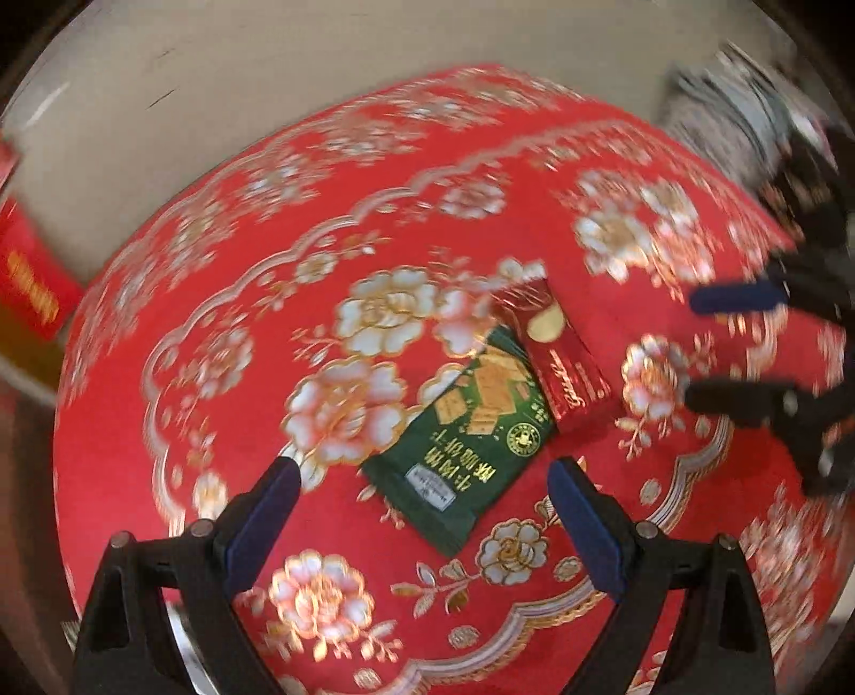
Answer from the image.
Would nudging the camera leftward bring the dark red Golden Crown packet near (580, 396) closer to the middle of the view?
No.
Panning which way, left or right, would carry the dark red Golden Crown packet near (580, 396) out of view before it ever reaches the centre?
Left.
